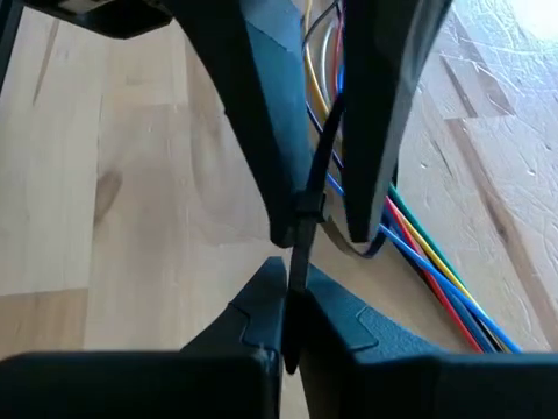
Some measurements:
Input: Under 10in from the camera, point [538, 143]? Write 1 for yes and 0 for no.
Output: 1
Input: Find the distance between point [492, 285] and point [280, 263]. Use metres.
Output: About 0.110m, straight-line.
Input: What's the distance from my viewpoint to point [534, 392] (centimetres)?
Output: The depth is 3.6cm.
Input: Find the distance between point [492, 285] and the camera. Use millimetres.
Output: Roughly 163mm.
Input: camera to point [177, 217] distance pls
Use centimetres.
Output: I'd say 16.2cm.
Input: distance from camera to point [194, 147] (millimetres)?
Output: It's 181mm away.
